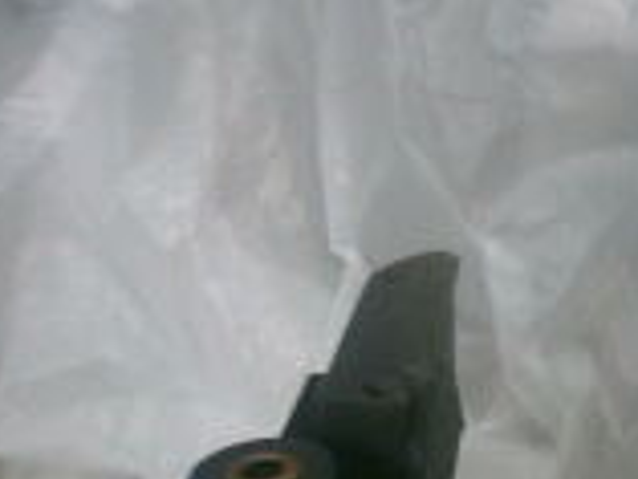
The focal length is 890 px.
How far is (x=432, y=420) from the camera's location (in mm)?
79

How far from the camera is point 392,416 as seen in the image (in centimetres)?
7.5

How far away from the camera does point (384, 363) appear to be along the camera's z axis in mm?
81

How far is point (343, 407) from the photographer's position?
7.6 centimetres

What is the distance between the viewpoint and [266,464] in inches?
2.91

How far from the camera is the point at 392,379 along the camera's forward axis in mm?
79

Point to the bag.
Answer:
[258,135]
